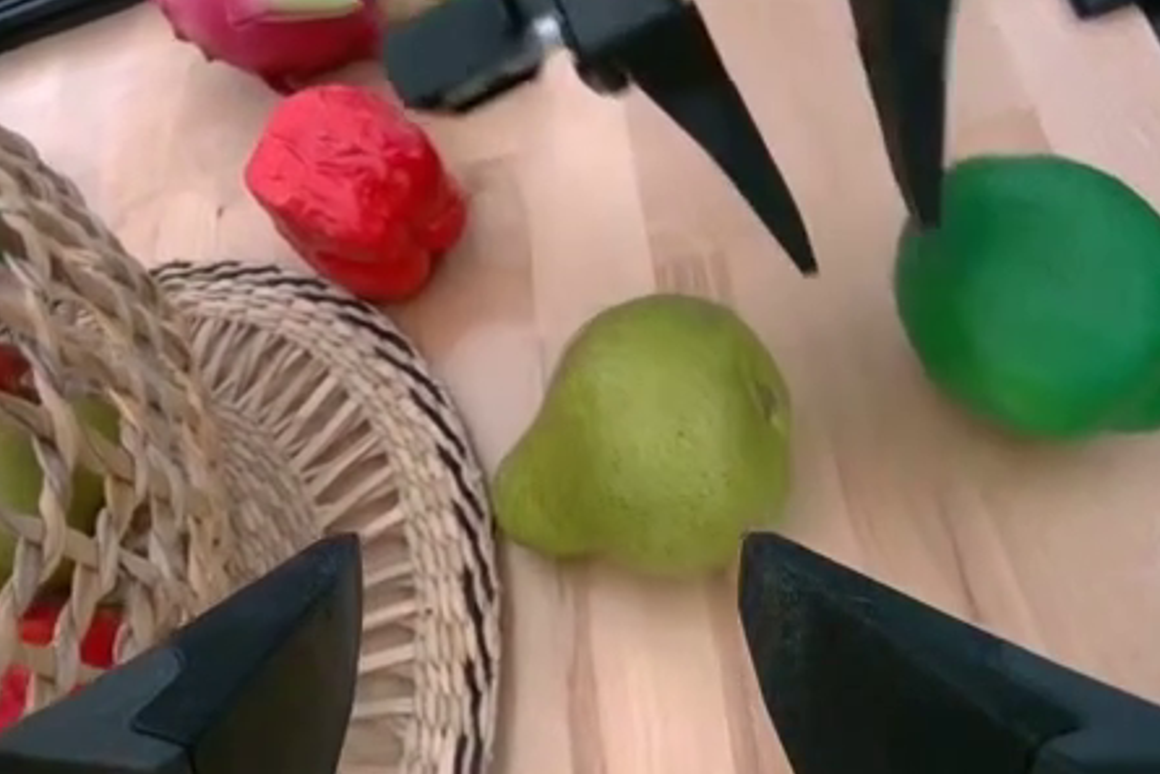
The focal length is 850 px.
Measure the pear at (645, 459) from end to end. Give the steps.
True size: about 8.0 cm
Endpoints: (625, 567), (678, 293)
Size in the image = sqrt((678 - 625)^2 + (567 - 293)^2) = 279 px
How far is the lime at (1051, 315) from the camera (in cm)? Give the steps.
True size: about 7.7 cm
Endpoints: (1051, 155), (1051, 439)
Size in the image = 439 - 155 = 284 px
Distance = focal length * true size / size in the image = 850 * 7.7 / 284 = 23.0 cm
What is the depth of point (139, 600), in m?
0.205
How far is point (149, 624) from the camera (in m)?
0.206
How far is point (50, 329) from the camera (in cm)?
19.5
